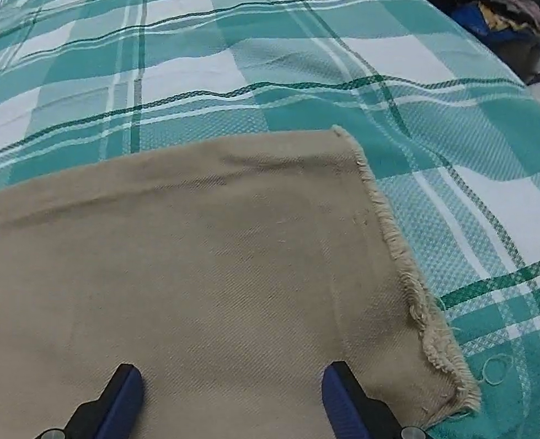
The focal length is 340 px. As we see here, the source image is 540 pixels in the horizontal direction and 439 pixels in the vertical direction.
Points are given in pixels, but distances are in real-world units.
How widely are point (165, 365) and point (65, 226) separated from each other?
89 mm

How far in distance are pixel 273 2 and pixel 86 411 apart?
0.386m

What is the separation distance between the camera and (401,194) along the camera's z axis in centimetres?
15.8

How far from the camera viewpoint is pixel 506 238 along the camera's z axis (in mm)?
135

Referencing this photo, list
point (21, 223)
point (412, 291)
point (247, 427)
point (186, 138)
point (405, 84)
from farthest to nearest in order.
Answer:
point (405, 84) > point (186, 138) > point (21, 223) > point (412, 291) > point (247, 427)

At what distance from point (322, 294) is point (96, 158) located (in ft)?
0.486

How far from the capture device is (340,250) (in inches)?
5.38

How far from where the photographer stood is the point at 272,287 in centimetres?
13.0

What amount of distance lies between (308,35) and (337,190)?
7.60 inches

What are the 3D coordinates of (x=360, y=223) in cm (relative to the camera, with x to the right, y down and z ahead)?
(3.9, 0.1, 14.3)

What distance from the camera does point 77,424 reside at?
67 mm

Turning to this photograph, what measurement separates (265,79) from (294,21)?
114 mm

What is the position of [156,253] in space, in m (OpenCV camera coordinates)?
(-0.048, 0.014, 0.139)

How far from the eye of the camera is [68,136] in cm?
19.6

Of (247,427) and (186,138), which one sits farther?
(186,138)

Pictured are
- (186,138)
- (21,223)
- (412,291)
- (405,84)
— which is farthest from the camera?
(405,84)

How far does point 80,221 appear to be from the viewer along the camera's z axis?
0.148m

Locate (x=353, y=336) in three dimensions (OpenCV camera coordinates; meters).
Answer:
(0.031, 0.041, 0.116)

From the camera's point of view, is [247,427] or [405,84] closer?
[247,427]

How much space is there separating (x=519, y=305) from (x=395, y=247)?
0.062 m

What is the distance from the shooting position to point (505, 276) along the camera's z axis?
0.396 ft

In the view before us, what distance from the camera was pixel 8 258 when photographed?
13.5cm

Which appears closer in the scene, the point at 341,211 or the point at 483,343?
the point at 483,343
